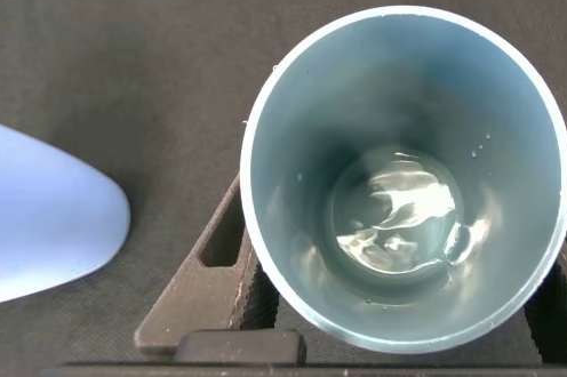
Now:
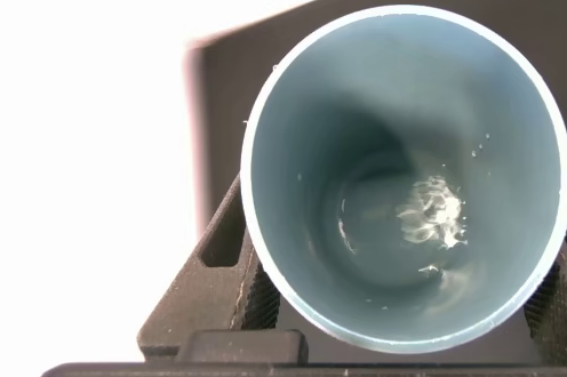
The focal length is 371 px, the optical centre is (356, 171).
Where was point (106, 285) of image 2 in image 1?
out of view
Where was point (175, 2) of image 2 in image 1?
out of view
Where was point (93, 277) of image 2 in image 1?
out of view
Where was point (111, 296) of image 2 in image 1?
out of view
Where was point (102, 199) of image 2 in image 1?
out of view
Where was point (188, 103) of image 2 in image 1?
out of view
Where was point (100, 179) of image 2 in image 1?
out of view
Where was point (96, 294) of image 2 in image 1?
out of view
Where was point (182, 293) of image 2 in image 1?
on the gripper
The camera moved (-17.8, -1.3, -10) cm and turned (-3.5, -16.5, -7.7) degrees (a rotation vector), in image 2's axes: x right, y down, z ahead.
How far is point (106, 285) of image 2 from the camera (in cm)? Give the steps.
In image 1: out of view, so can't triangulate
Depth by eye ≈ 34.0 cm
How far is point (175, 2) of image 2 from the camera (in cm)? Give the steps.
In image 1: out of view, so can't triangulate
Depth by eye ≈ 43.8 cm
